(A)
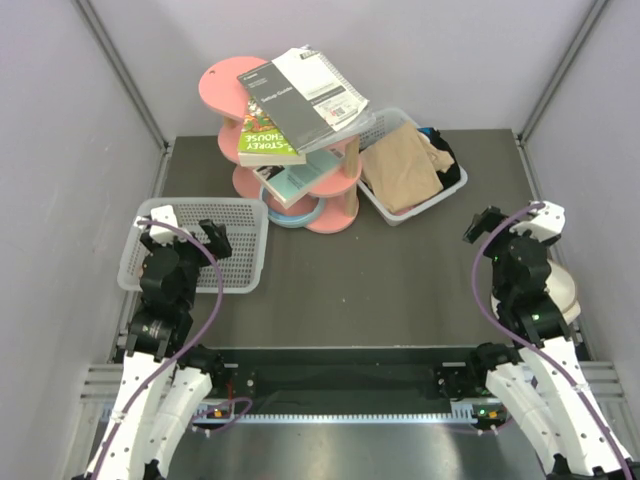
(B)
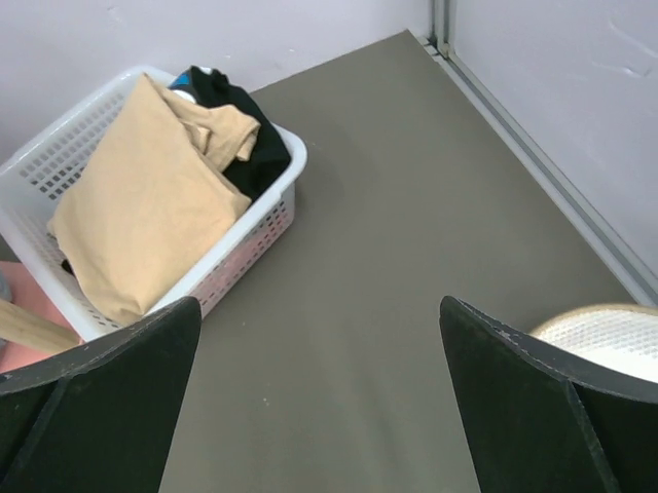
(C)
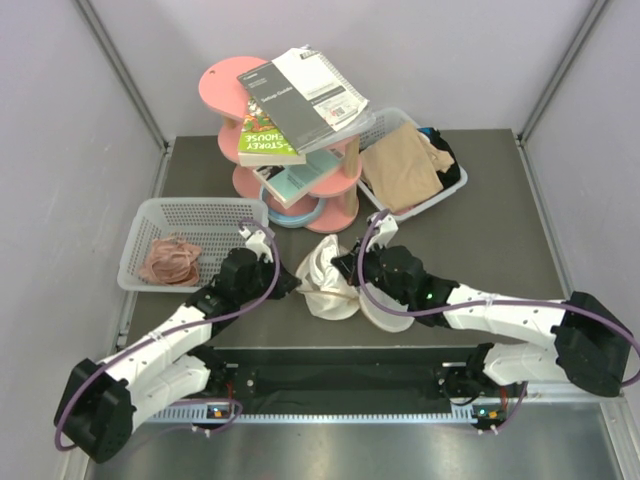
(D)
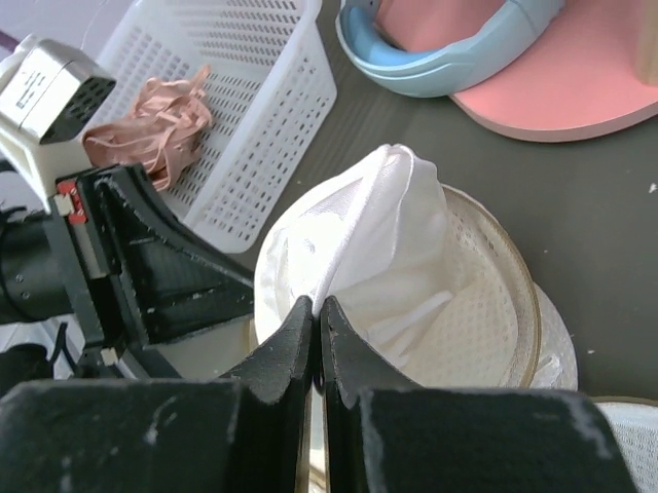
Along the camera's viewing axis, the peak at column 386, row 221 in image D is 14.0 cm out.
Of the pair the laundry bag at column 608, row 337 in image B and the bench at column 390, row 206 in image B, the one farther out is the bench.
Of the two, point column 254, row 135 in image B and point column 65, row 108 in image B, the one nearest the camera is point column 254, row 135 in image B.
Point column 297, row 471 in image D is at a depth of 6.4 cm.
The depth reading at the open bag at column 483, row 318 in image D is 17.9 cm.
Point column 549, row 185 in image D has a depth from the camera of 27.3 cm.
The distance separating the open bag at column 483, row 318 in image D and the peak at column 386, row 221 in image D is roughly 7.5 cm.
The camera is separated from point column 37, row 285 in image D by 20.3 cm.
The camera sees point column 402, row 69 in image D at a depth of 29.2 cm.
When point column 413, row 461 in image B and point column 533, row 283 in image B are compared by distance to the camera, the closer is point column 413, row 461 in image B.
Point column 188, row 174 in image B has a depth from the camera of 38.0 cm.
